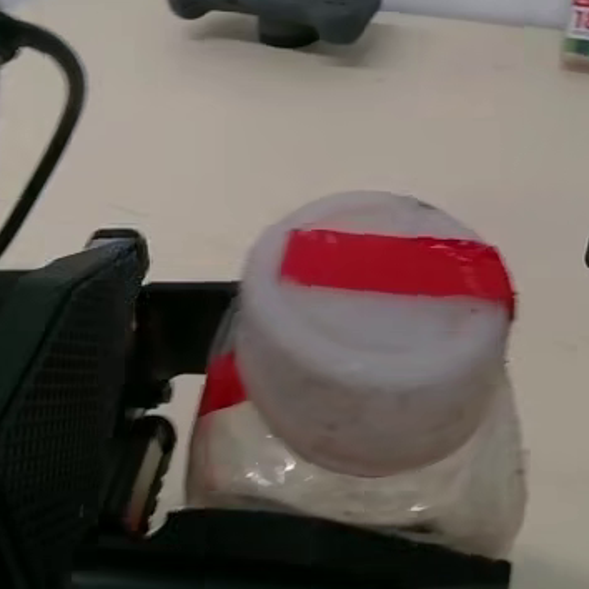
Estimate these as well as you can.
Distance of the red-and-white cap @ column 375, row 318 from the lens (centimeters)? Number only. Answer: 8.8
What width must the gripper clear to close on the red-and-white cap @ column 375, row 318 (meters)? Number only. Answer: 0.037
